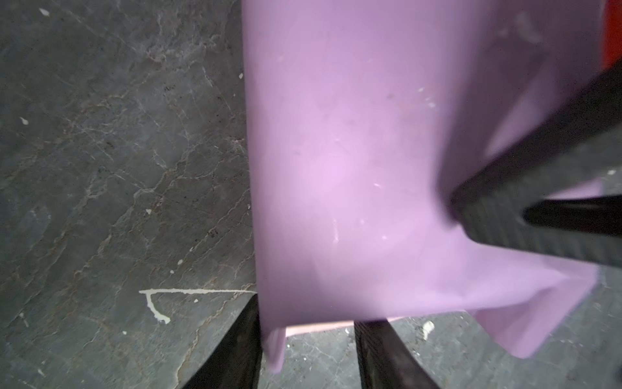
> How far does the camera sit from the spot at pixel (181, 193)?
5.3 inches
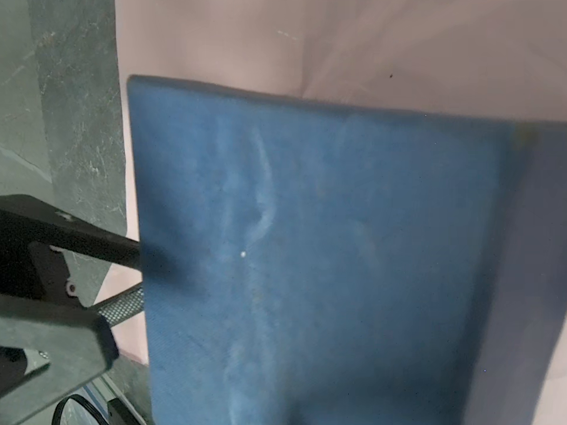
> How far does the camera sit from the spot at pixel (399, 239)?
2.7 inches
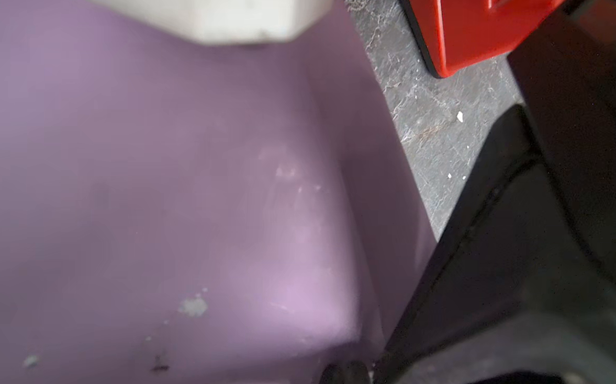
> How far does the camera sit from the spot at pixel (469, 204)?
2.7 inches
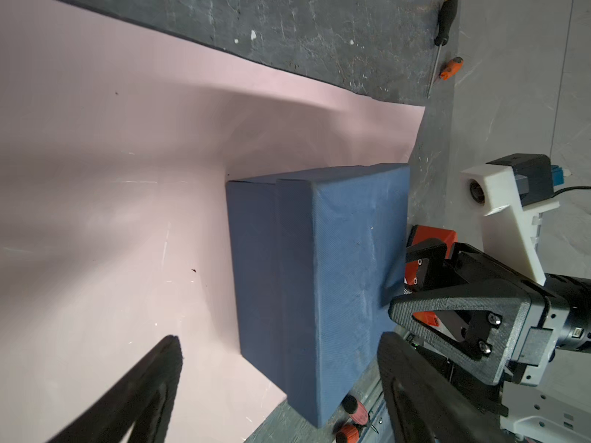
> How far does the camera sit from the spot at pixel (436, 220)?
24.1 inches
